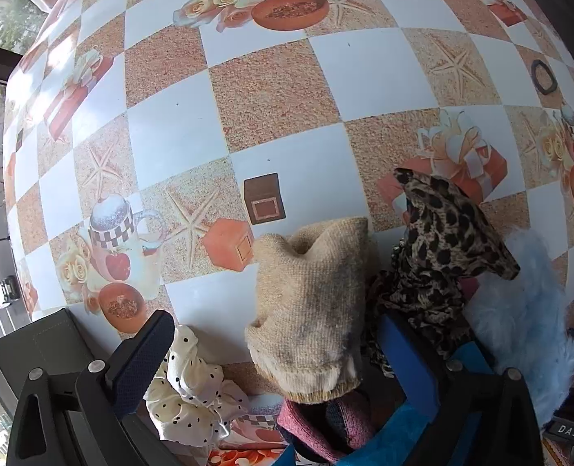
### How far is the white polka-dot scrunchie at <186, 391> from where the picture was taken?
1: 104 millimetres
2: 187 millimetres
1

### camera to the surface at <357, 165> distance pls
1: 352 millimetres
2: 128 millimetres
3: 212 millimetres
2

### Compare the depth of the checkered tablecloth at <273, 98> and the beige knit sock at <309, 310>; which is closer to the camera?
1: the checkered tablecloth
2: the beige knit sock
2

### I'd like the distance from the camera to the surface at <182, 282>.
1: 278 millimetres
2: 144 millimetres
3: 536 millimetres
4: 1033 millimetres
2

